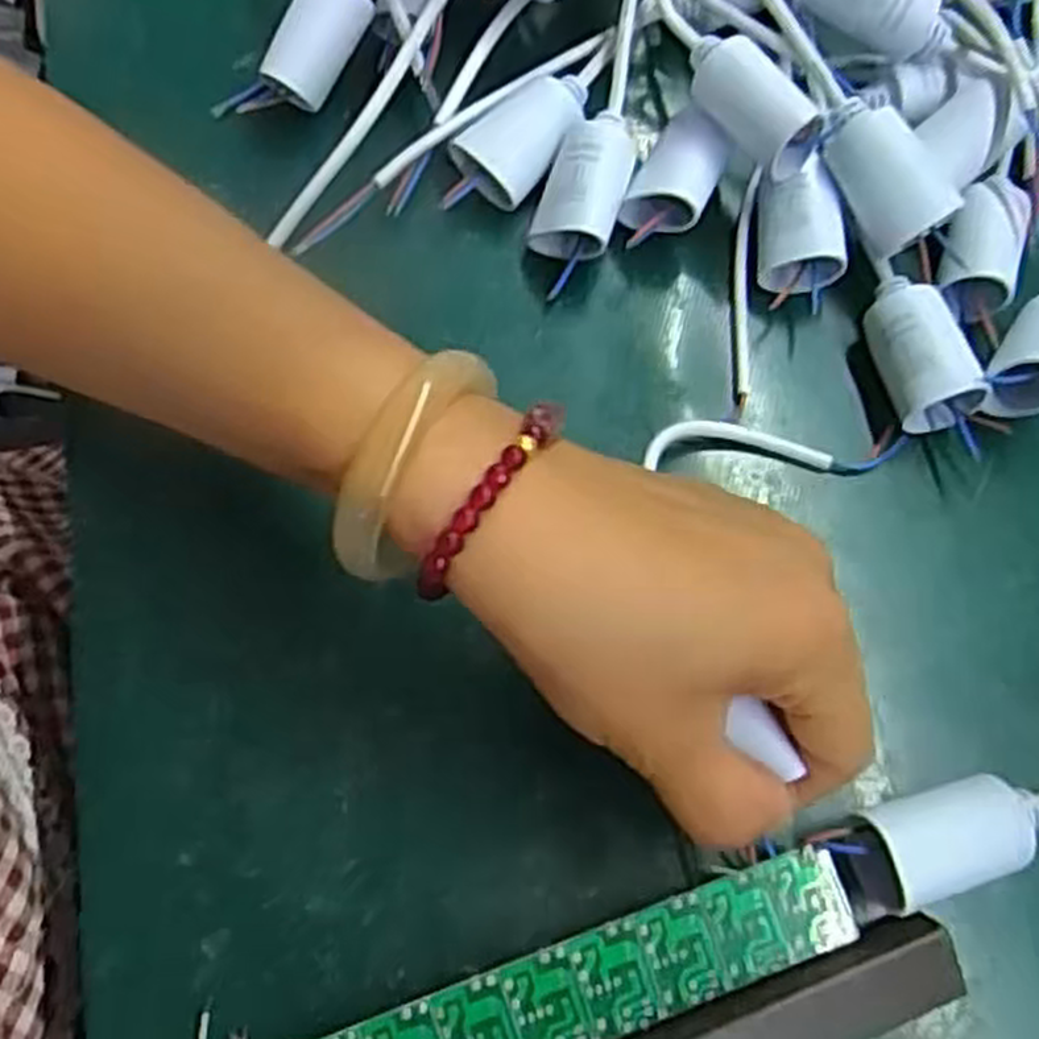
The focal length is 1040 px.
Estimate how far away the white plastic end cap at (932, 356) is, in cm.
34.6
